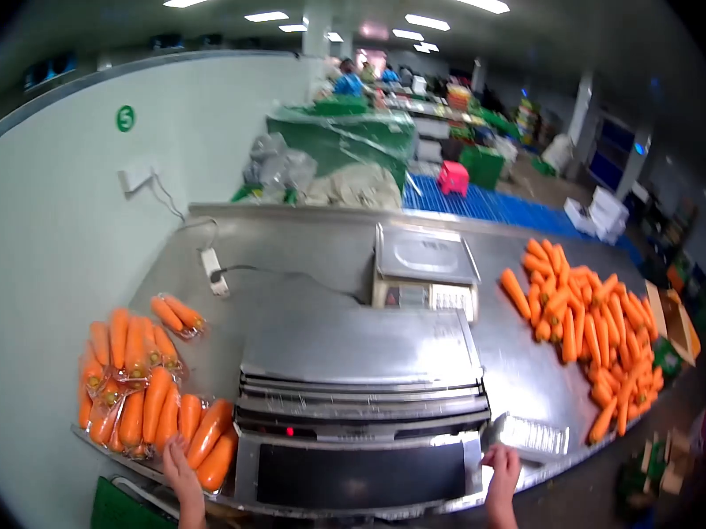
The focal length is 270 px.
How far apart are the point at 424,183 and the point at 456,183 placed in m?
0.375

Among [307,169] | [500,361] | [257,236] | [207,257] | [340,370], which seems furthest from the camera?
[307,169]

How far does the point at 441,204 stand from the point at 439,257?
74.60 inches

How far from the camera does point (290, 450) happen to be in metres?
0.406

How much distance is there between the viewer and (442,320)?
592 mm

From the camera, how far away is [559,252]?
3.388ft

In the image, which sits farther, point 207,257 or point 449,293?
point 207,257

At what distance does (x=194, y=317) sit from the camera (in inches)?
26.83

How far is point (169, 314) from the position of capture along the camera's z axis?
0.664m

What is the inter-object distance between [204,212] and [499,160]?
356.1cm

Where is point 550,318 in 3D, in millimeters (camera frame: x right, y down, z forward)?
(679, 183, 738)

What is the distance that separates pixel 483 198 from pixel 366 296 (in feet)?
8.803

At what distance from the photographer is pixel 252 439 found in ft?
1.317

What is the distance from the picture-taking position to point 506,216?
270.1cm

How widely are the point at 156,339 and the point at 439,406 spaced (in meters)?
0.713

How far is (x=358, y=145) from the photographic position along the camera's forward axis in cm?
211.4

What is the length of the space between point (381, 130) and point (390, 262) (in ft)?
4.922

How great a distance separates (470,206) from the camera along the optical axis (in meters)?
2.682

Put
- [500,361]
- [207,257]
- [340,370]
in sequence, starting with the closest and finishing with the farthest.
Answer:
[340,370], [500,361], [207,257]

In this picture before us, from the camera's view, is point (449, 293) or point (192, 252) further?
point (192, 252)

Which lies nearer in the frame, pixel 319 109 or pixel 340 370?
pixel 340 370

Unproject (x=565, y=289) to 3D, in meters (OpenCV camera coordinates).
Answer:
(0.840, 0.098, 0.825)

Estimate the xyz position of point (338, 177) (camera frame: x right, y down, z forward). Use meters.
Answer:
(-0.104, -0.639, 1.930)
